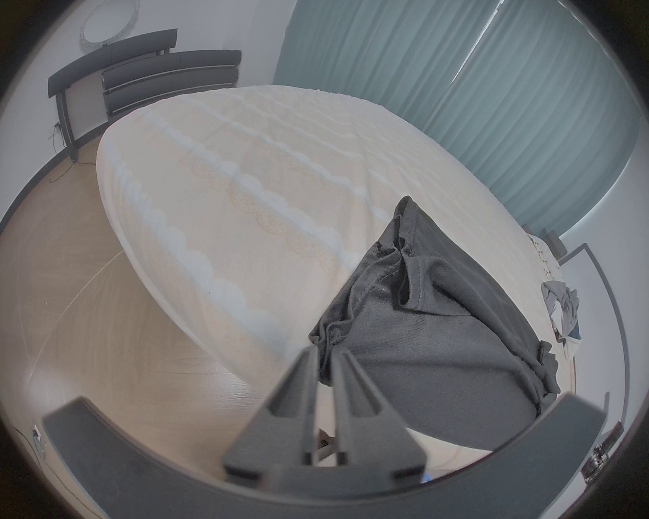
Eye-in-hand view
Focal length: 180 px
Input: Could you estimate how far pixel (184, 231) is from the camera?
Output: 3.9 inches.
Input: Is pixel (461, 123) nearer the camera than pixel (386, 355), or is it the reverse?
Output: Pixel (386, 355).
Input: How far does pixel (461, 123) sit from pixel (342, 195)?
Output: 64.2 inches.
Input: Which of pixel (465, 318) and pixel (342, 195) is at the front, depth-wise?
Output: Pixel (465, 318).
